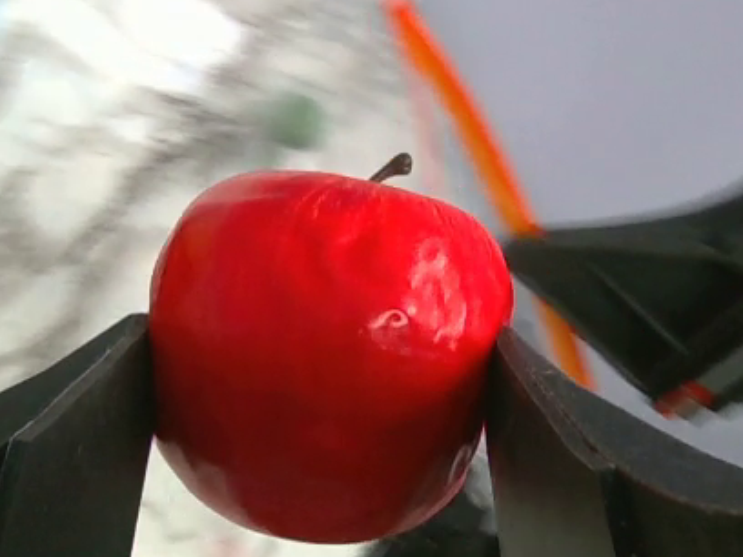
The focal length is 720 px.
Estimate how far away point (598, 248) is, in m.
0.277
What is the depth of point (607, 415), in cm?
9.5
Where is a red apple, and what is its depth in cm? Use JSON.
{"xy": [328, 313], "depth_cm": 11.5}
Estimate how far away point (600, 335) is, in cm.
28.9
